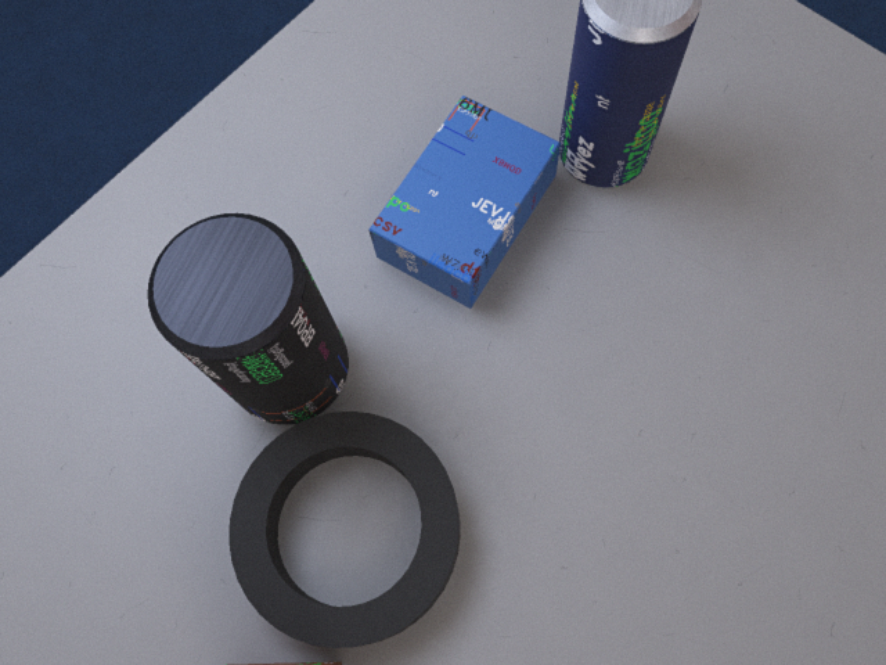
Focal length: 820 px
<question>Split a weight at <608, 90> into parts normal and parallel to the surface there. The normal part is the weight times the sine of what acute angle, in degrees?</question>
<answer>0</answer>
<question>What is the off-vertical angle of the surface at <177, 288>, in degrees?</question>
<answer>90</answer>
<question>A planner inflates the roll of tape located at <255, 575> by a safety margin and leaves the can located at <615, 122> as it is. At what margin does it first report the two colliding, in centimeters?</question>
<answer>17.8</answer>
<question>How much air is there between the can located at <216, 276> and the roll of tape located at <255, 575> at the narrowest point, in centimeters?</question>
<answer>0.6</answer>
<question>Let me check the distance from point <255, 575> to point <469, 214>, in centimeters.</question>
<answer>21.2</answer>
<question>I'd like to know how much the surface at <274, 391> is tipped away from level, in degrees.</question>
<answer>90</answer>
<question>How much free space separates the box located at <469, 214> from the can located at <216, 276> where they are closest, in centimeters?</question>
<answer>4.7</answer>
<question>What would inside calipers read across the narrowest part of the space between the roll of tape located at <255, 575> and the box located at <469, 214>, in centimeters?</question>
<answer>7.9</answer>
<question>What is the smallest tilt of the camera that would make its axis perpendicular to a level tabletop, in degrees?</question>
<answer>20</answer>
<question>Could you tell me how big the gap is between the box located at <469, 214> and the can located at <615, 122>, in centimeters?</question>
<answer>0.6</answer>
